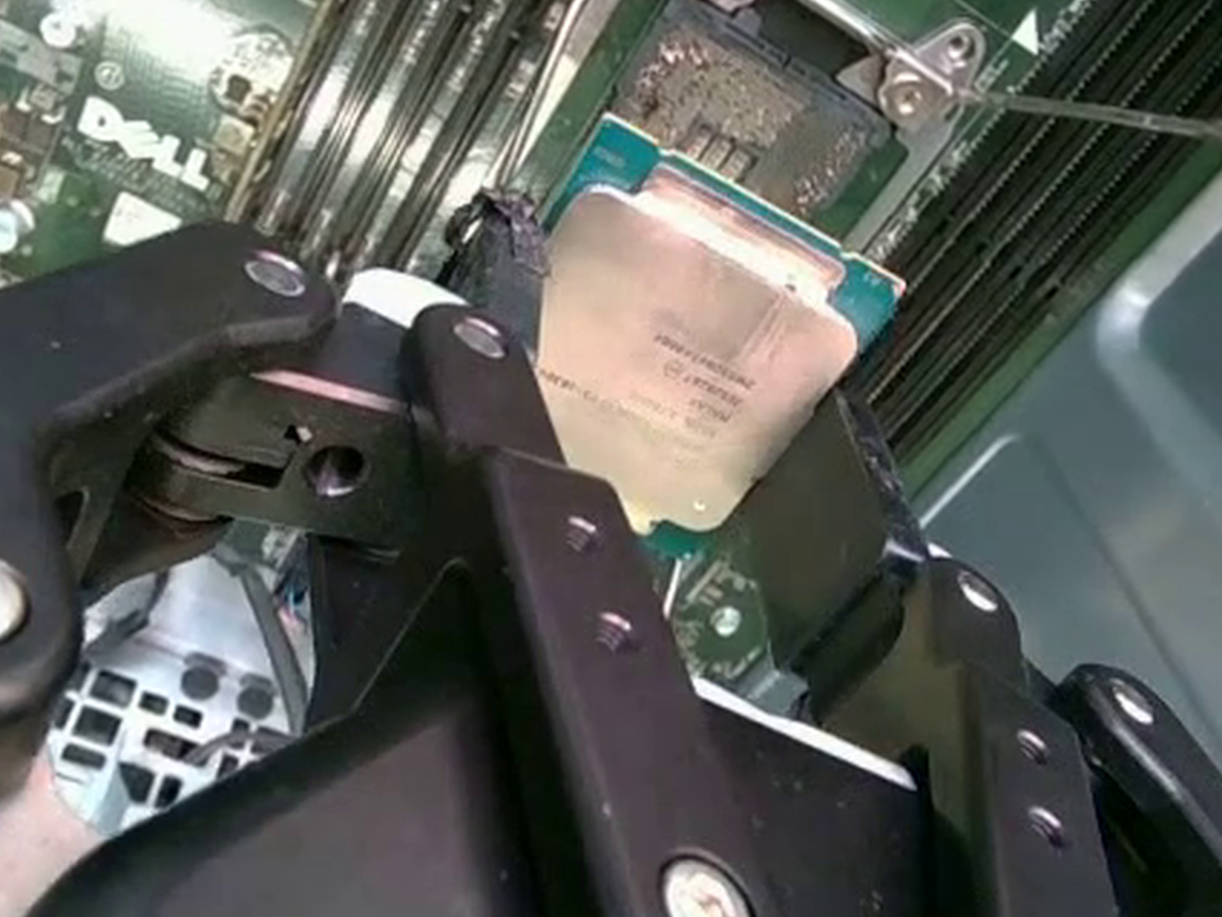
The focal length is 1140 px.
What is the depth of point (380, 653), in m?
0.097
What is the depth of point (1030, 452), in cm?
25.2
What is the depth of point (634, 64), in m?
0.218
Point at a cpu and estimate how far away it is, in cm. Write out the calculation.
Location: (697, 334)
Opposite edges: (547, 270), (805, 422)
Span in pixels = sqrt((805 - 547)^2 + (422 - 270)^2) = 299 px
Actual span: about 4.1 cm
Depth = focal length * actual span / span in pixels = 1140 * 4.1 / 299 = 15.6 cm
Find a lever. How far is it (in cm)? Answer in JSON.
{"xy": [1117, 119], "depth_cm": 21.9}
